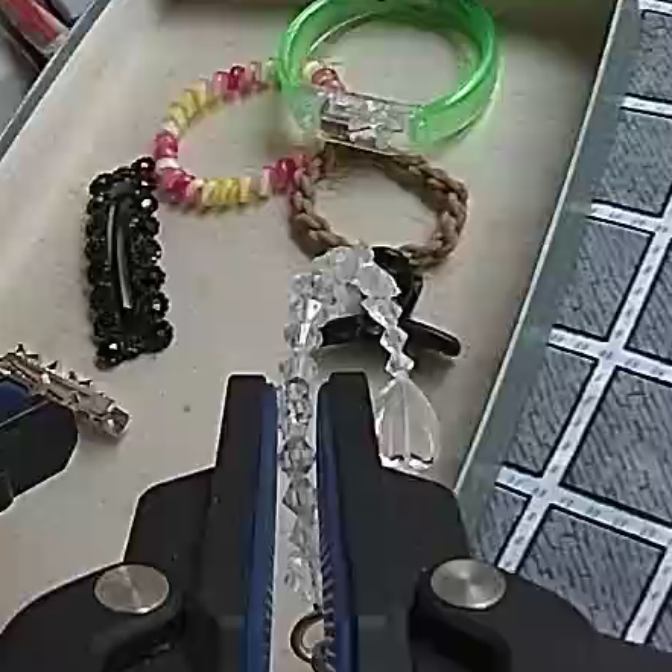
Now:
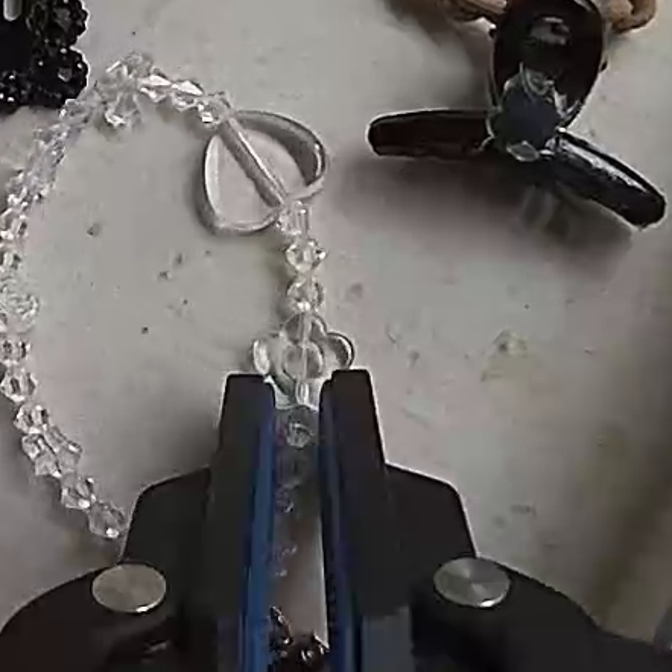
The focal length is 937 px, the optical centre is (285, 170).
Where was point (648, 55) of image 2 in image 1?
[459, 266]
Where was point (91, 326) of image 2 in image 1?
[190, 455]
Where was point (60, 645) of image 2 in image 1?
on the gripper
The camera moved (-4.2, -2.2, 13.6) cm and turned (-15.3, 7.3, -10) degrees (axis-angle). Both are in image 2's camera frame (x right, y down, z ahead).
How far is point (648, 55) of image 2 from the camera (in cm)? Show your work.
Match in image 1: (459, 266)
Lens distortion: too large to triangulate
Depth by eye ≈ 14.4 cm
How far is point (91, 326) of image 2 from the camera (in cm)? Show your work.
Match in image 1: (190, 455)
Lens distortion: too large to triangulate
Depth by eye ≈ 14.2 cm
